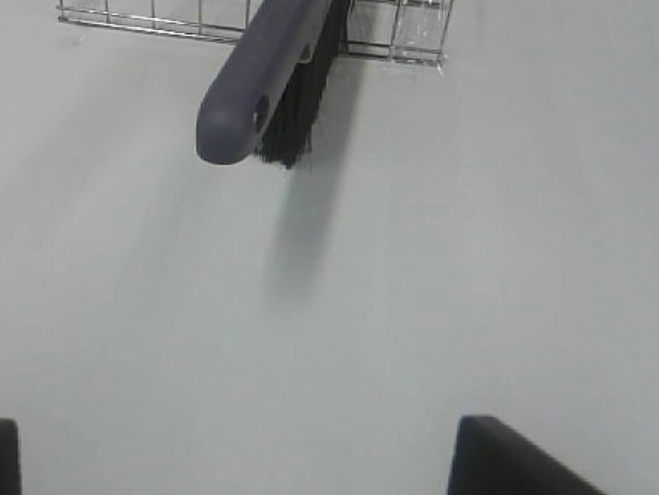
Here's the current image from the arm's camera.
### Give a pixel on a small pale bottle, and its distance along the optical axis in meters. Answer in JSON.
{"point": null, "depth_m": null}

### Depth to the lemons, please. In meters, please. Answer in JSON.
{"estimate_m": null}

### Locate the brush and estimate the distance from the camera (meters). Answer in JSON.
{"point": [279, 47], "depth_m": 0.361}

